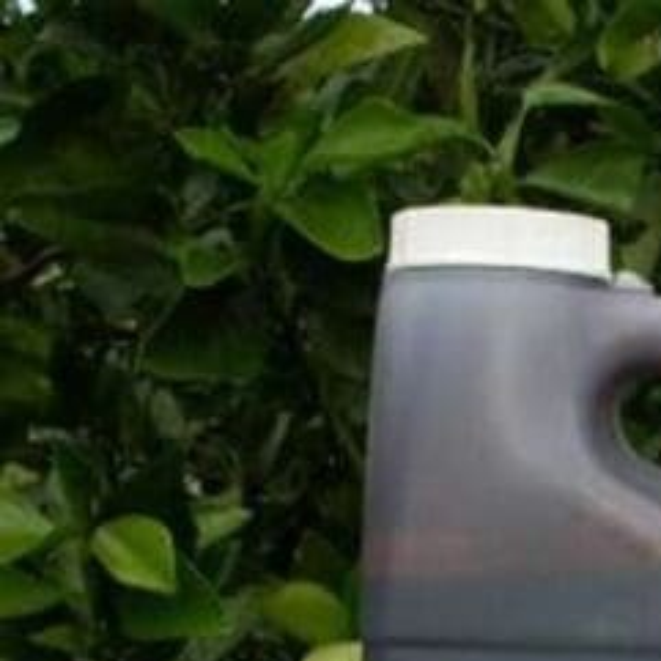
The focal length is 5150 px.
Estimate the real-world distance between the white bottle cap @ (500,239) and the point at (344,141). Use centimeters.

Around 9.7 centimeters.

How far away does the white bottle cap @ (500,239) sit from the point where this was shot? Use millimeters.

Around 1665 millimeters.

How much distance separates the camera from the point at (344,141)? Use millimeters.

Around 1734 millimeters.

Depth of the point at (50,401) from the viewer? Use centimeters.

Around 191.7 centimeters.

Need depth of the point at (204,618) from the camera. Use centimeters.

Around 171.4 centimeters.

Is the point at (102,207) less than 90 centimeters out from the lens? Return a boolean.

False

